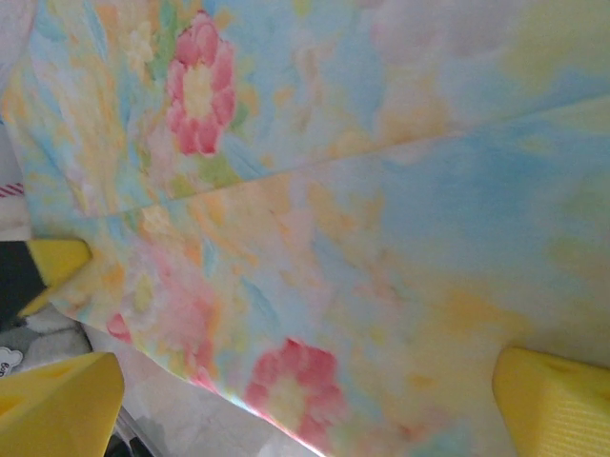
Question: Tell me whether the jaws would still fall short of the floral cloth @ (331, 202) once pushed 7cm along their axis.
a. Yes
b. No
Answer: b.

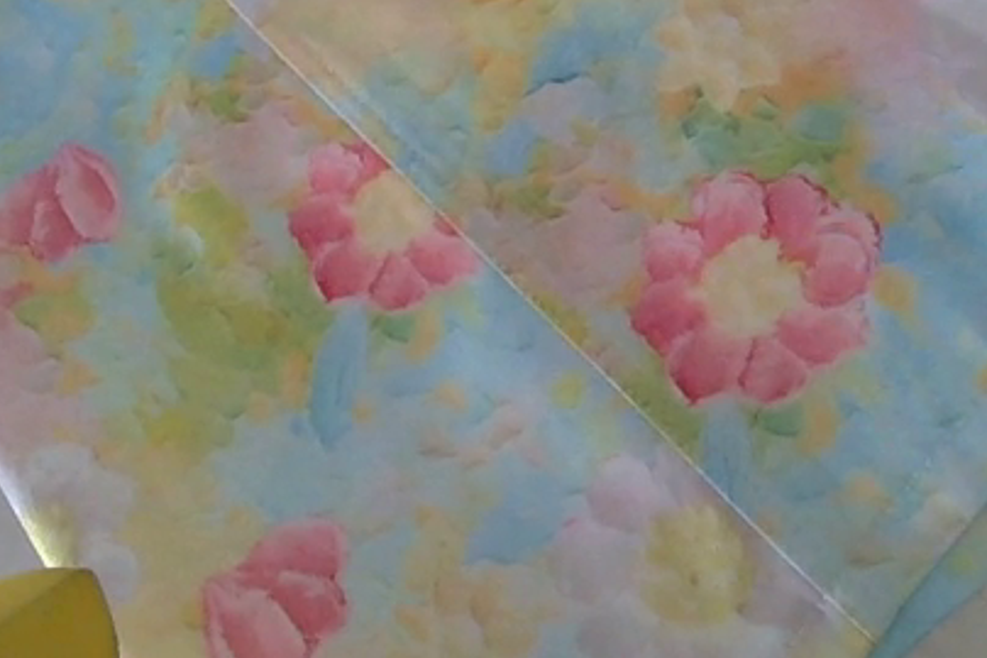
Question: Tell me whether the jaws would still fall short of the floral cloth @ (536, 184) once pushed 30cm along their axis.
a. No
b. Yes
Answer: a.

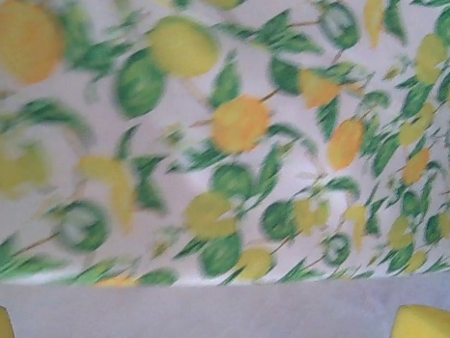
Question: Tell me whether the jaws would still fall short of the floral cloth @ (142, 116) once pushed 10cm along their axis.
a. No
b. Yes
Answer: a.

